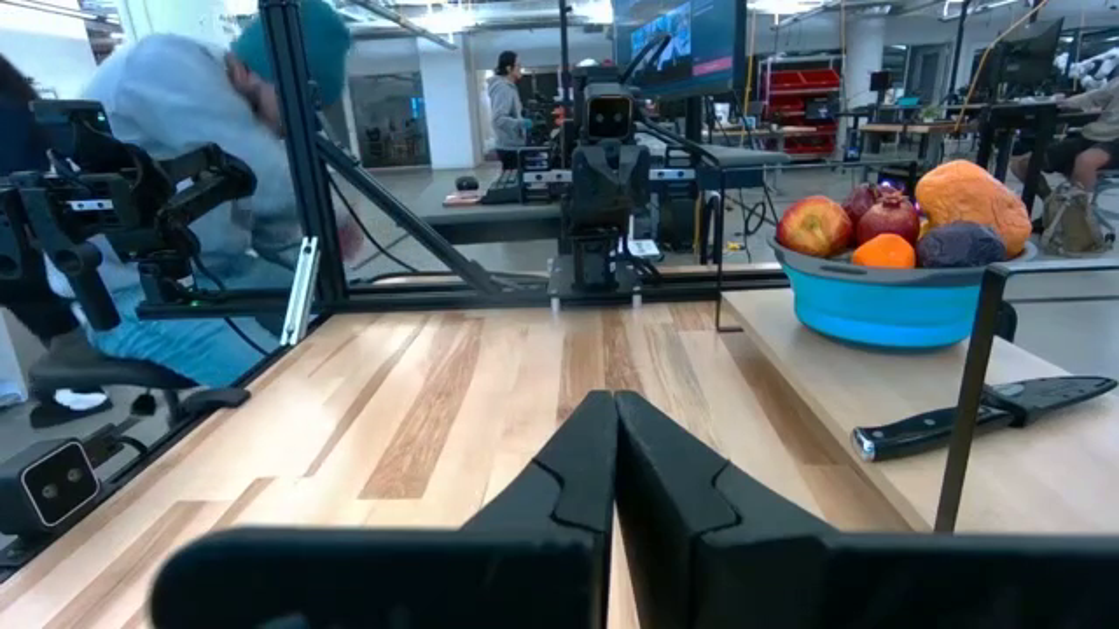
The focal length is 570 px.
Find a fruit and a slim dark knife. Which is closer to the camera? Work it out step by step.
Fruit: at (813, 228), depth ≈ 49.9 cm
Slim dark knife: at (1020, 400), depth ≈ 35.6 cm
Depths: 35.6 < 49.9
Closer to the camera: slim dark knife
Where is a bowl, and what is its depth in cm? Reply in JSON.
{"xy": [864, 304], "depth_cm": 45.4}
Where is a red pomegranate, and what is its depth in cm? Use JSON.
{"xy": [892, 217], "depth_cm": 47.1}
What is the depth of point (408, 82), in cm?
390.6
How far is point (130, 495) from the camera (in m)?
0.402
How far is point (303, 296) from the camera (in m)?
0.702
